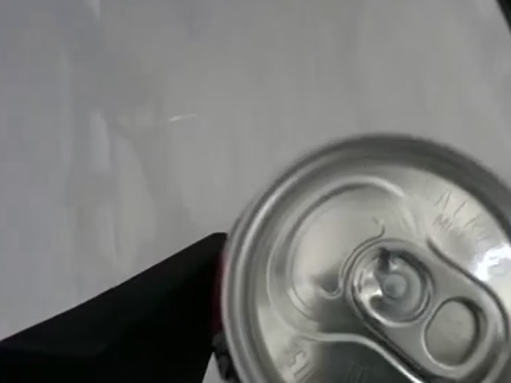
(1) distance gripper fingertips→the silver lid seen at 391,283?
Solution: Around 37mm, I'd say.
